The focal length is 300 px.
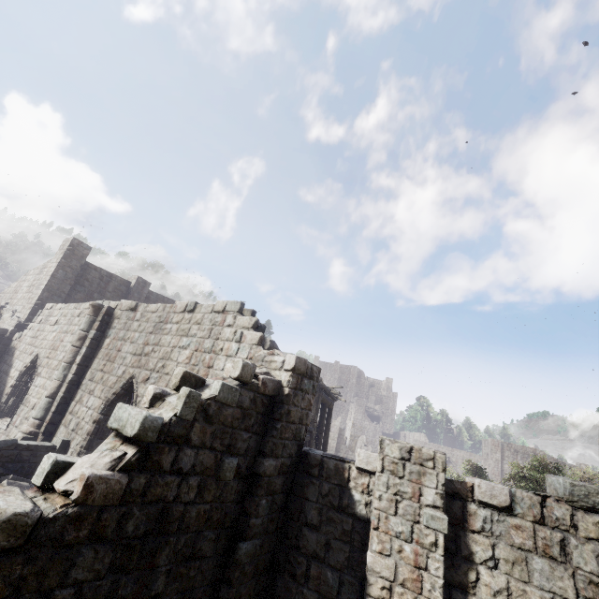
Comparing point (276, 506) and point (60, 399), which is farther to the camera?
point (60, 399)

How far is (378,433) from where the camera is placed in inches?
2277

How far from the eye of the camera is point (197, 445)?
16.7 feet

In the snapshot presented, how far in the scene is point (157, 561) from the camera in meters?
4.50

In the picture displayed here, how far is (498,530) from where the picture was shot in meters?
5.61

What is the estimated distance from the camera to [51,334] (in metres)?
14.8

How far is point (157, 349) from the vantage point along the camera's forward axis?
10.1 m

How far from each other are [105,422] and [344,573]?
28.1ft

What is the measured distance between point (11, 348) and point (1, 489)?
1834 centimetres

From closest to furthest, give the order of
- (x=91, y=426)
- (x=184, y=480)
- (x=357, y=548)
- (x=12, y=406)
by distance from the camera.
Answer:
1. (x=184, y=480)
2. (x=357, y=548)
3. (x=91, y=426)
4. (x=12, y=406)

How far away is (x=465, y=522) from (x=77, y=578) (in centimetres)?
635

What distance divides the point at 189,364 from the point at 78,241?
17.4 metres

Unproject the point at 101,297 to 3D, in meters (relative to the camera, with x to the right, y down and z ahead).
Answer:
(-14.54, -0.17, 22.00)

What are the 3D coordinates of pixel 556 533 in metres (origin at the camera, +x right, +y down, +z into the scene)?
(4.62, 4.20, 5.39)

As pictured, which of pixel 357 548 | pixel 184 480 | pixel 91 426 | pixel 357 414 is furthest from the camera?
pixel 357 414

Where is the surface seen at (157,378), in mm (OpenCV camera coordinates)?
(-4450, 2482, 9398)

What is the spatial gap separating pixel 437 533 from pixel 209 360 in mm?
6579

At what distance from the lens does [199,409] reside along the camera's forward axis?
5.14 meters

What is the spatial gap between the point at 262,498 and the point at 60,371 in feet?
33.8

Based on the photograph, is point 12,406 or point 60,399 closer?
point 60,399

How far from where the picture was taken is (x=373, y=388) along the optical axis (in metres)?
70.0

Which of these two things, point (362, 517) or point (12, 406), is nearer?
point (362, 517)

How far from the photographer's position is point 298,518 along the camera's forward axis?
6.56m
